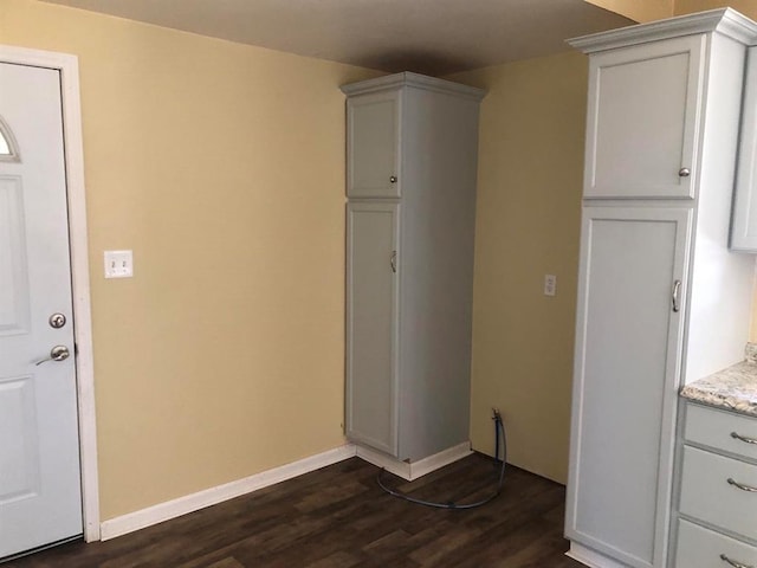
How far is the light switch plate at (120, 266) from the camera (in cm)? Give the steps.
Opposite edges: (103, 264), (133, 264)
Physical size ≈ 12.9 cm
Size in pixels = 133 - 103 = 30 px
Focal length ≈ 600 px
Depth = focal length * physical size / size in pixels = 600 * 12.9 / 30 = 258.0 cm
